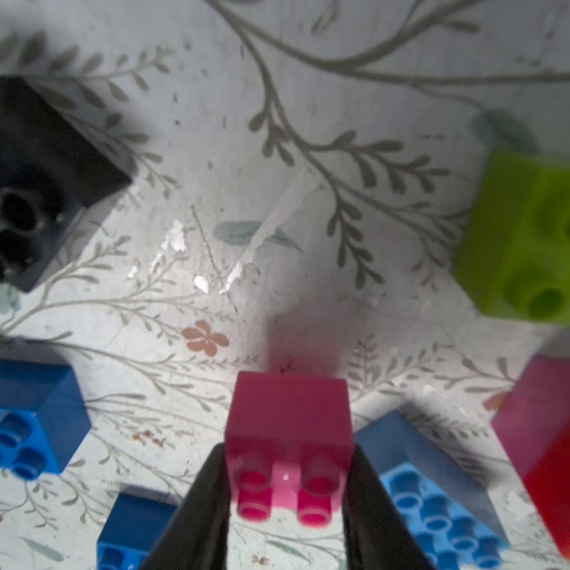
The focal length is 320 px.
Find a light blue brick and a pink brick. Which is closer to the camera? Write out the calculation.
Light blue brick: at (445, 505), depth: about 10.7 cm
Pink brick: at (290, 444), depth: about 7.7 cm
Compare the depths: 7.7 < 10.7
Closer to the camera: pink brick
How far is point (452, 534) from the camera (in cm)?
11.1
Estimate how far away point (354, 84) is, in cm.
7.0
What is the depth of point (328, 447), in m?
0.077
